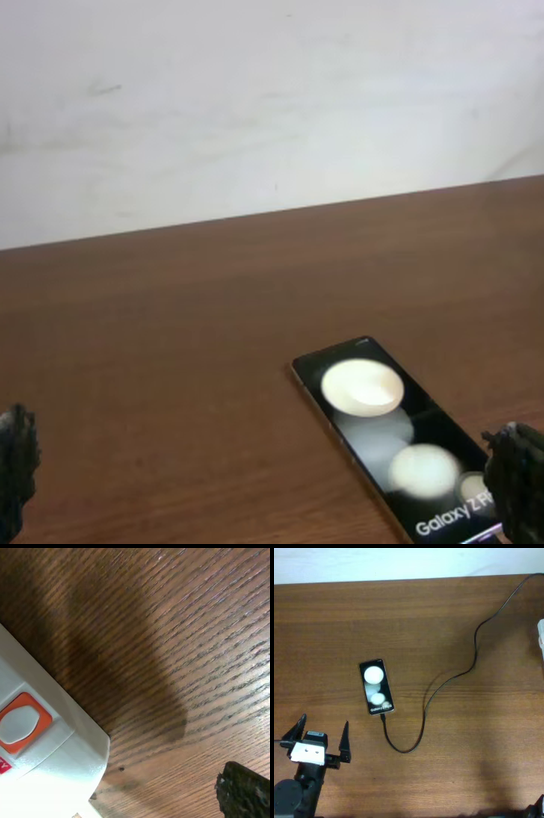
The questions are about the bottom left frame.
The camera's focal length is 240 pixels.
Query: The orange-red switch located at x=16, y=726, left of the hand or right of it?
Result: left
